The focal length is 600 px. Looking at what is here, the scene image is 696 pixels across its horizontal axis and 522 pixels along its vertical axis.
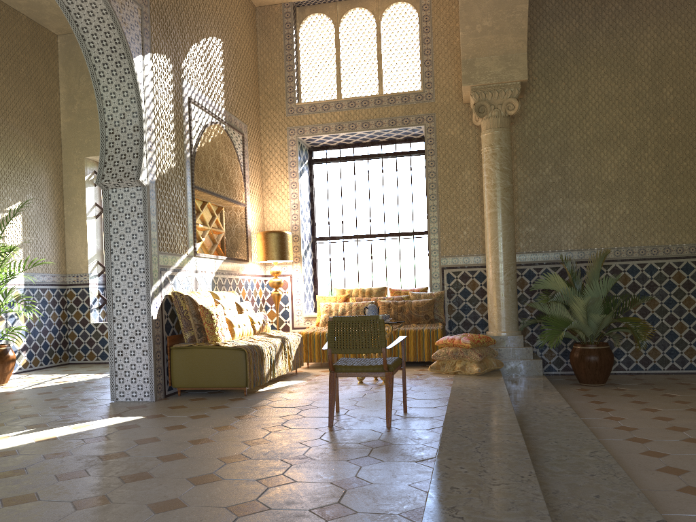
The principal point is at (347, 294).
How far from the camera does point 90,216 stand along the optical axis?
1458cm

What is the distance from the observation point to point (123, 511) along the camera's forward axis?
4147 millimetres

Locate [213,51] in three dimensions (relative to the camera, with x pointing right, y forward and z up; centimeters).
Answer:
(-250, 1114, 449)

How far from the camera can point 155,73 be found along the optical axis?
9053mm

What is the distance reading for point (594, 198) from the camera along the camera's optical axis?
1211 centimetres

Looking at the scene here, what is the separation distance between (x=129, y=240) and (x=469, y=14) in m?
7.25

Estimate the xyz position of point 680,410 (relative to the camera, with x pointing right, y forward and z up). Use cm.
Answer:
(467, 846, -163)

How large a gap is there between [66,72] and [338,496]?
1402 centimetres

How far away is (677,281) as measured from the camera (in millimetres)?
11808

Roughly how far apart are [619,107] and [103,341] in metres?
12.5

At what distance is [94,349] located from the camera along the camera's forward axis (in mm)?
14439

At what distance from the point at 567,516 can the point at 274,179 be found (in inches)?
418

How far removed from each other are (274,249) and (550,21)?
7307 mm

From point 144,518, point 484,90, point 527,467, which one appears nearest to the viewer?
point 144,518

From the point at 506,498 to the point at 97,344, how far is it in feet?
41.0

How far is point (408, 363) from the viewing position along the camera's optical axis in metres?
12.2

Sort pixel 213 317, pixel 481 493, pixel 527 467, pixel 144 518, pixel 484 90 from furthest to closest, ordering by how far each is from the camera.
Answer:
1. pixel 484 90
2. pixel 213 317
3. pixel 527 467
4. pixel 481 493
5. pixel 144 518

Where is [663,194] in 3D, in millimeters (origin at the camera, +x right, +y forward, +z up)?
(6205, 11853, 1967)

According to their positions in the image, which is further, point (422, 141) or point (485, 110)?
point (422, 141)

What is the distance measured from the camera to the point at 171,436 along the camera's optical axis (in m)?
6.42

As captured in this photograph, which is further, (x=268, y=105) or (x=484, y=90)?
(x=268, y=105)

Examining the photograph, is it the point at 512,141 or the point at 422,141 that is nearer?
the point at 512,141

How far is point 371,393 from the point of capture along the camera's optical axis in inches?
341
